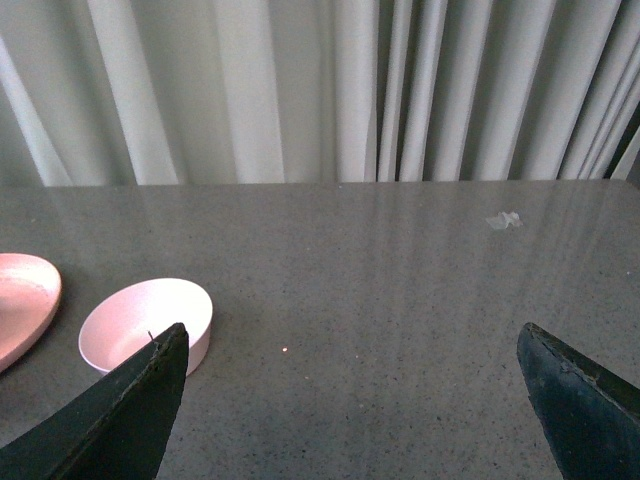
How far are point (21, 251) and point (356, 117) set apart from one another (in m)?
0.53

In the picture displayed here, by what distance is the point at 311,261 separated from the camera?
0.52 meters

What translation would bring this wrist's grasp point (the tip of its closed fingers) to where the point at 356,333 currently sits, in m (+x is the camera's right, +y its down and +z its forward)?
(0.030, 0.069, 0.312)

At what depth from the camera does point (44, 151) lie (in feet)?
2.25

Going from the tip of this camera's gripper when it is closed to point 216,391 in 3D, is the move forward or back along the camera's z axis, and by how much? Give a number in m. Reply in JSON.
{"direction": "forward", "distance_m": 0.254}

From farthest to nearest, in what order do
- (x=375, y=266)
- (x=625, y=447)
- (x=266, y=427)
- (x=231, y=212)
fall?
(x=231, y=212), (x=375, y=266), (x=266, y=427), (x=625, y=447)

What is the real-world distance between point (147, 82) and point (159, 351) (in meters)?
0.64

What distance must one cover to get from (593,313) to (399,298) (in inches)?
8.30

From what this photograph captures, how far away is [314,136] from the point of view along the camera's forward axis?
0.68m

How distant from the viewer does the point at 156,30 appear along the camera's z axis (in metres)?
0.59

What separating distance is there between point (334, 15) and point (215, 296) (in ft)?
1.42

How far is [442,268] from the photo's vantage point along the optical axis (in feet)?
1.66

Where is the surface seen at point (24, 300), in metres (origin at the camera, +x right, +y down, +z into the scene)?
(-0.338, 0.064, 0.451)

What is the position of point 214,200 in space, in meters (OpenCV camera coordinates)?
(-0.179, -0.075, 0.673)

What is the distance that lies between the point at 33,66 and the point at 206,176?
11.91 inches

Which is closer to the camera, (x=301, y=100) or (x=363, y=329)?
(x=363, y=329)

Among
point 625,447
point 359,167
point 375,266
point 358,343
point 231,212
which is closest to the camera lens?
point 625,447

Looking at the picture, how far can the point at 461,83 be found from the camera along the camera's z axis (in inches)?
24.29

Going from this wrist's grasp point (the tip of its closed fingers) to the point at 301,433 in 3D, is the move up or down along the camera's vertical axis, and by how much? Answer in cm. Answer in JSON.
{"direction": "down", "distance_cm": 13.0}

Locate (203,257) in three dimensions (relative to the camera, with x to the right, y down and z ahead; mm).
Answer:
(-155, 17, 530)

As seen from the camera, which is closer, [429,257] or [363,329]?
[363,329]

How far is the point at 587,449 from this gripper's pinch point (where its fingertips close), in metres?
0.05

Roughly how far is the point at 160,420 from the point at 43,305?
1.484 ft

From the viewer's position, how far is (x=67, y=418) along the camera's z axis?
0.07m

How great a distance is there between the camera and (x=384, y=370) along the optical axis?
37.2cm

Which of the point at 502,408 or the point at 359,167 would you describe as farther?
the point at 359,167

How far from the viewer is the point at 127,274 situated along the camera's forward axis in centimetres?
50.2
